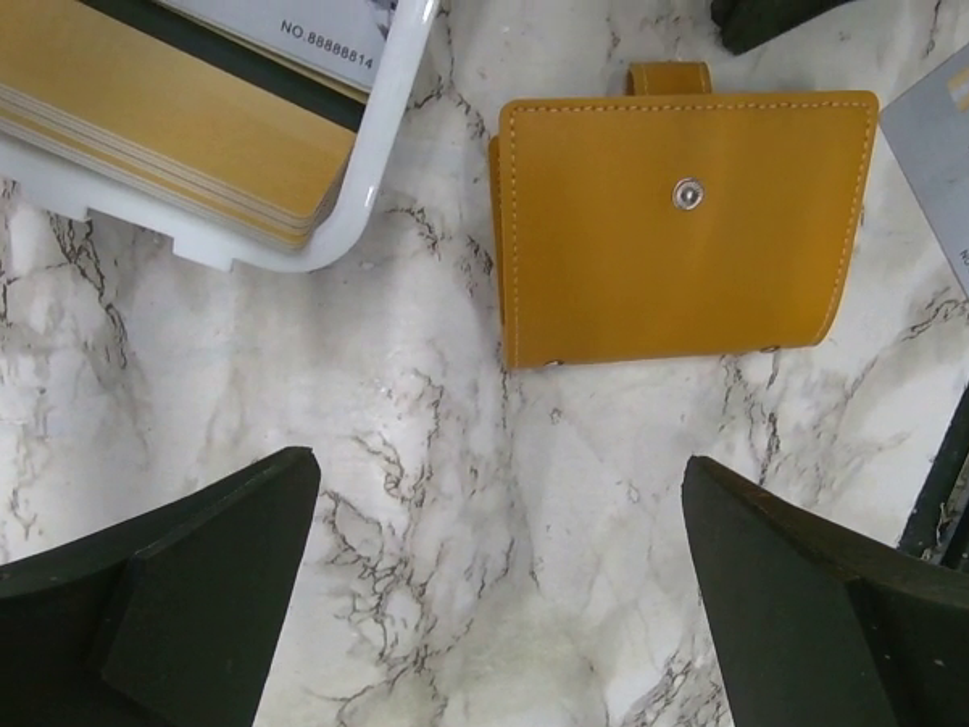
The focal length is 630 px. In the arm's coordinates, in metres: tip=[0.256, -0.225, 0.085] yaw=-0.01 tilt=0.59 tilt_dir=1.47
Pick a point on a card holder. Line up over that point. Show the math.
Card holder: pixel (674, 218)
Where the gripper would land: (488, 390)
Offset right in the picture ≈ 0.053 m
Offset up in the picture ≈ 0.058 m
Picture right, in the arm's axes = (cos(yaw), sin(yaw)) = (cos(-0.01), sin(-0.01)) = (1.000, -0.010)
Picture up, in the arm's axes = (-sin(yaw), cos(yaw)) = (0.010, 1.000)
Move = offset right * picture right + offset up * picture up = 0.053 * (1.000, -0.010) + 0.058 * (0.010, 1.000) = (0.054, 0.057) m
Target = tip + move = (0.256, -0.225) + (0.054, 0.057) = (0.310, -0.168) m
Length of the move = sqrt(0.054^2 + 0.057^2) = 0.079 m
Lined up before the move (within 0.02 m)? 0.079 >= 0.02, so no
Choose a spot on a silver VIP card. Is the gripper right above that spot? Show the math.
Silver VIP card: pixel (958, 129)
Where the gripper would land: (488, 390)
Offset right in the picture ≈ 0.151 m
Offset up in the picture ≈ 0.085 m
Picture right, in the arm's axes = (cos(yaw), sin(yaw)) = (cos(-0.01), sin(-0.01)) = (1.000, -0.010)
Picture up, in the arm's axes = (-sin(yaw), cos(yaw)) = (0.010, 1.000)
Move = offset right * picture right + offset up * picture up = 0.151 * (1.000, -0.010) + 0.085 * (0.010, 1.000) = (0.152, 0.083) m
Target = tip + move = (0.256, -0.225) + (0.152, 0.083) = (0.408, -0.142) m
Length of the move = sqrt(0.152^2 + 0.083^2) = 0.173 m
Lined up (within 0.02 m)? 0.173 >= 0.02, so no
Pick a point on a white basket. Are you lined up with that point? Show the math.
White basket: pixel (55, 184)
Where the gripper would land: (488, 390)
Offset right in the picture ≈ -0.100 m
Offset up in the picture ≈ 0.066 m
Picture right, in the arm's axes = (cos(yaw), sin(yaw)) = (cos(-0.01), sin(-0.01)) = (1.000, -0.010)
Picture up, in the arm's axes = (-sin(yaw), cos(yaw)) = (0.010, 1.000)
Move = offset right * picture right + offset up * picture up = -0.100 * (1.000, -0.010) + 0.066 * (0.010, 1.000) = (-0.099, 0.067) m
Target = tip + move = (0.256, -0.225) + (-0.099, 0.067) = (0.157, -0.158) m
Length of the move = sqrt((-0.099)^2 + 0.067^2) = 0.120 m
Lined up (within 0.02 m)? 0.120 >= 0.02, so no
